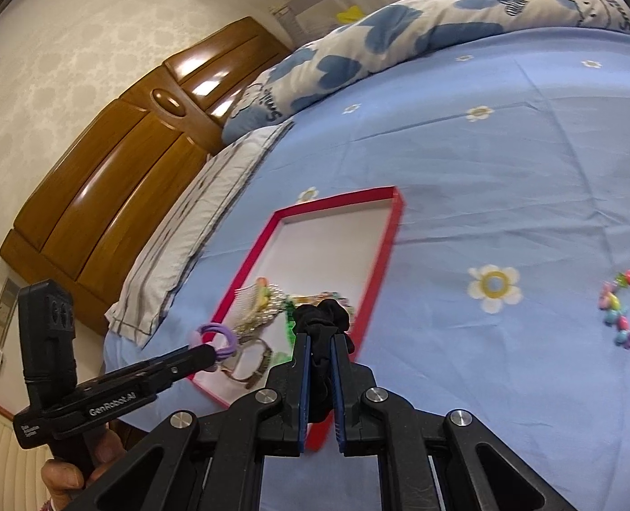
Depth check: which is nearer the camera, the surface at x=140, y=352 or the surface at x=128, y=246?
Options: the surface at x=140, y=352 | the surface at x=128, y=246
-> the surface at x=140, y=352
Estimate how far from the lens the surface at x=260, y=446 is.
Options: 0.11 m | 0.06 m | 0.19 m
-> 0.06 m
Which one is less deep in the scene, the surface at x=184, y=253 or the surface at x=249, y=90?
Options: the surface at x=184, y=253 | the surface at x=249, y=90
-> the surface at x=184, y=253
